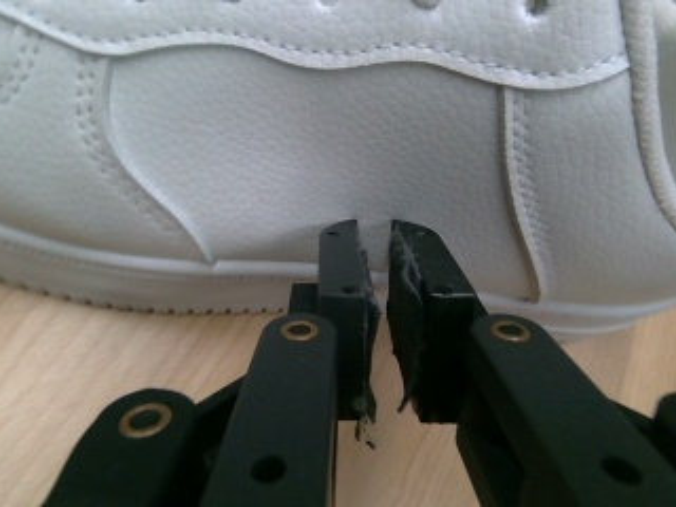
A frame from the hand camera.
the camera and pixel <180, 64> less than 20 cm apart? yes
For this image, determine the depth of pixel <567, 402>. ~5.9 cm
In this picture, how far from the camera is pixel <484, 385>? ~6.9 cm
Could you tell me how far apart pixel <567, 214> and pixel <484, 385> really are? ~4.9 cm
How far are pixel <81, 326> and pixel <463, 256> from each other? ~10.0 cm
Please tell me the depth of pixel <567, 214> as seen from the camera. ~9.9 cm
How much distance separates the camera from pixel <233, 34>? ~7.4 cm
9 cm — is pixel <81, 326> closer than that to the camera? no
